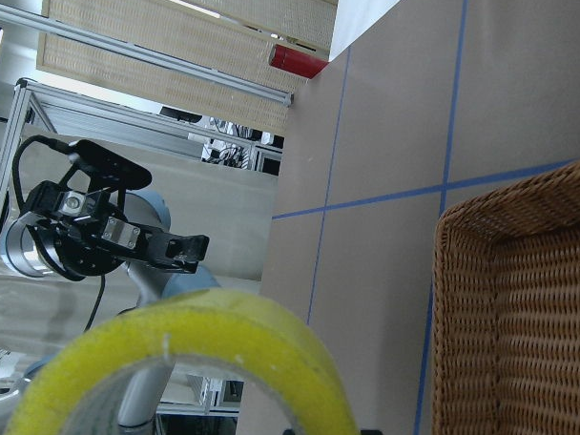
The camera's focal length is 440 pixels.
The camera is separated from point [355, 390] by seventy-four centimetres.
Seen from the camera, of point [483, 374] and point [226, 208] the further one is point [226, 208].
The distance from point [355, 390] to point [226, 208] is one hundred twenty-nine centimetres.
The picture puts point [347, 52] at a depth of one hundred four centimetres.
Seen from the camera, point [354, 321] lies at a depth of seventy-nine centimetres.
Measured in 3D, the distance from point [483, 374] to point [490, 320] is six centimetres.
